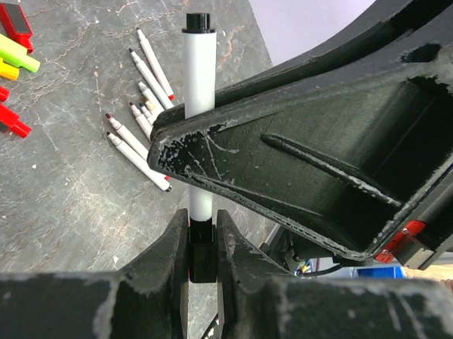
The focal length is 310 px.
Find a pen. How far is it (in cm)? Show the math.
Pixel: (145, 44)
Opposite edges: (137, 28), (172, 99)
Size in the image = sqrt((172 - 137)**2 + (99 - 28)**2) = 79 px
True size ~ 8.6 cm
Distance = focal length * true size / size in the image = 310 * 8.6 / 79 = 33.7 cm
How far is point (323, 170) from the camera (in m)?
0.103
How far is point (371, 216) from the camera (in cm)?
10.4
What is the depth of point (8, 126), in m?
0.198
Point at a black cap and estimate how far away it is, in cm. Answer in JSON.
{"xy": [199, 20], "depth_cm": 8.5}
